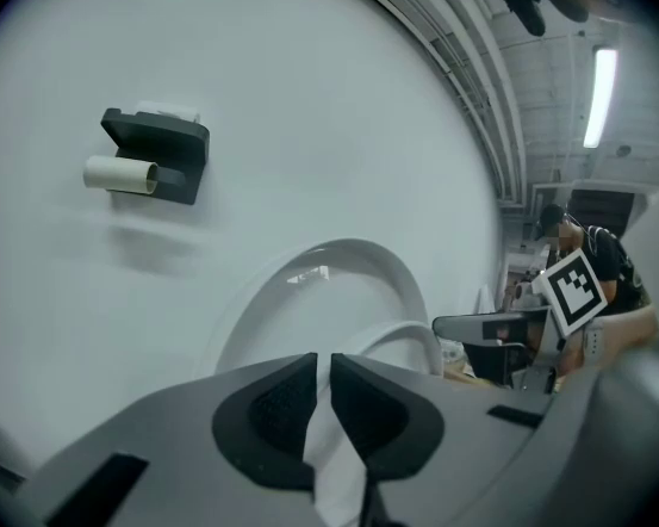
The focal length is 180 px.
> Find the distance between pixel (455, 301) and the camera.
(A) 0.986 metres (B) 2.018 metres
(A) 0.986 metres
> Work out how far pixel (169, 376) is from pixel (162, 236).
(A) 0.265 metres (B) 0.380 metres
(A) 0.265 metres
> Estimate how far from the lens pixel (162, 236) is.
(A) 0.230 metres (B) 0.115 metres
(A) 0.230 metres
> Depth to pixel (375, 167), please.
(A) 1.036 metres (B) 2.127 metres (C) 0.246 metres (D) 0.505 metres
(D) 0.505 metres
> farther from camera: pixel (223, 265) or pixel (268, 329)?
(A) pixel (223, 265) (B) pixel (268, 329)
(A) pixel (223, 265)
